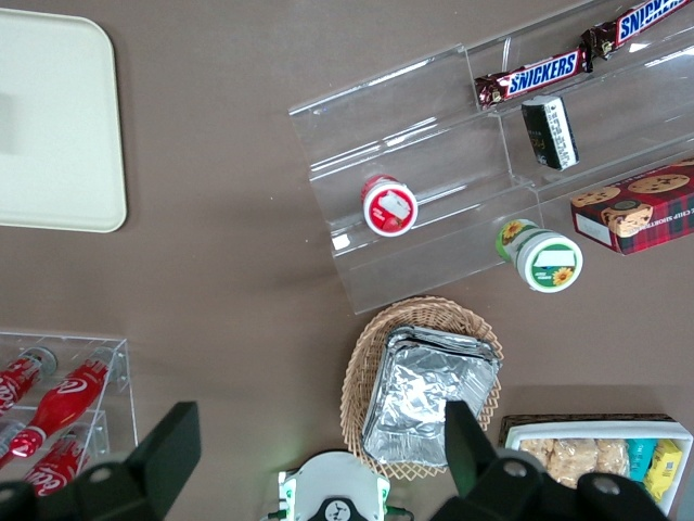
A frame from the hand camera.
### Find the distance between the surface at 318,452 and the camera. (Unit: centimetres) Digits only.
70.7

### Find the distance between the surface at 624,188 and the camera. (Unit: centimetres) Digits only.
43.8

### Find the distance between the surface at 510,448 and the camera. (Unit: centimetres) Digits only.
63.3

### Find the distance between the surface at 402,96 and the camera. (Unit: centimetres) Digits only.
54.3

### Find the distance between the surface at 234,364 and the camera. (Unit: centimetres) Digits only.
65.5

